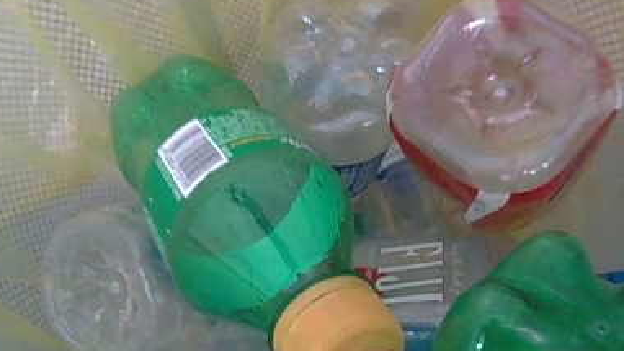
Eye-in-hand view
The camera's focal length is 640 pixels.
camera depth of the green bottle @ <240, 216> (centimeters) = 17.9
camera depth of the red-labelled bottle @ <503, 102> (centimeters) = 18.3
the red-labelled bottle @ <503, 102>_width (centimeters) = 6.1
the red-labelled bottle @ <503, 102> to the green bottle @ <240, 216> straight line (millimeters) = 82
